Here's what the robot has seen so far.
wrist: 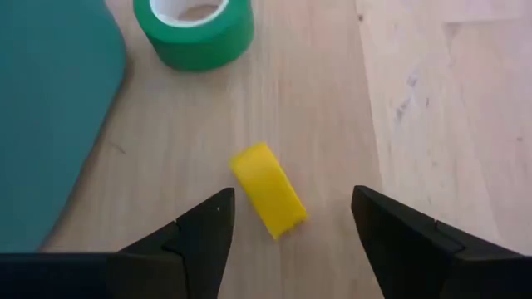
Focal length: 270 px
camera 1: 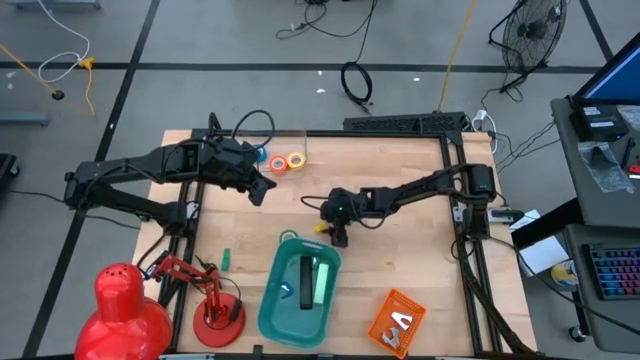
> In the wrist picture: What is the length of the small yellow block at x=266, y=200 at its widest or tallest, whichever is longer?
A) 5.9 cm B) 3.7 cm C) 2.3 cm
B
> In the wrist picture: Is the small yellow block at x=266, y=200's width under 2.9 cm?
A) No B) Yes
B
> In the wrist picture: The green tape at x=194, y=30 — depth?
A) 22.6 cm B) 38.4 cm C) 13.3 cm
C
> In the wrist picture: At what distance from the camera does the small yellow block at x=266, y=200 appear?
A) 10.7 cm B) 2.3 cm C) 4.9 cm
A
